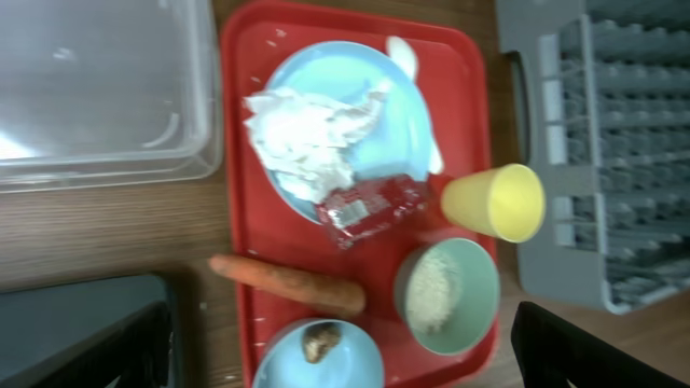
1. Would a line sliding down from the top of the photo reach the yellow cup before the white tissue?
no
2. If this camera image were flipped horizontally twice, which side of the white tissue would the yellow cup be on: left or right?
right
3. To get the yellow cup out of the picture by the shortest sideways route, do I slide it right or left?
right
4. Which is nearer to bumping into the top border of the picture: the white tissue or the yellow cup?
the white tissue
